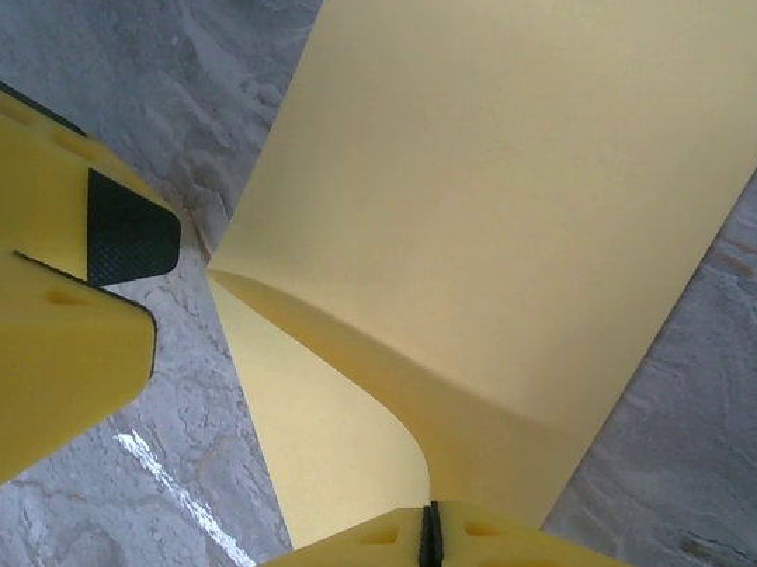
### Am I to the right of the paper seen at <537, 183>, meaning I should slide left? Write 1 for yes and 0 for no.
0

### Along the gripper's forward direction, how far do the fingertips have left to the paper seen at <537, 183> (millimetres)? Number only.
40

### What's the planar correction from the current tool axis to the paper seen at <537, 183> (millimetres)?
right 21, then up 51

